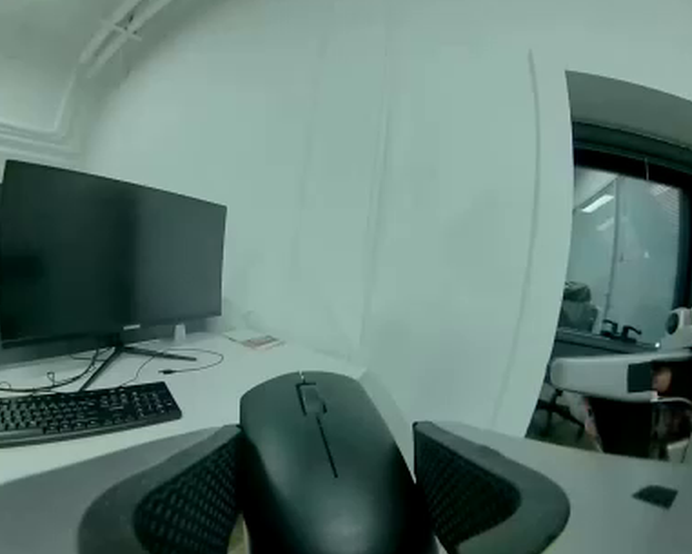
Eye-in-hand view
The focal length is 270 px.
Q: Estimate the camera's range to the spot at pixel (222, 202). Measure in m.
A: approximately 1.166 m
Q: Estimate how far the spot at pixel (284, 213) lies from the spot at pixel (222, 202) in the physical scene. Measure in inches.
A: approximately 14.5 in
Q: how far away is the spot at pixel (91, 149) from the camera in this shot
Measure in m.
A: approximately 2.030 m
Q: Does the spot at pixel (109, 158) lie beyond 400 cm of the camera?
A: no
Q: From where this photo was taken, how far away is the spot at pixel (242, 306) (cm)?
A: approximately 106.6 cm
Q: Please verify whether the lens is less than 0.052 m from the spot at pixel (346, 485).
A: no
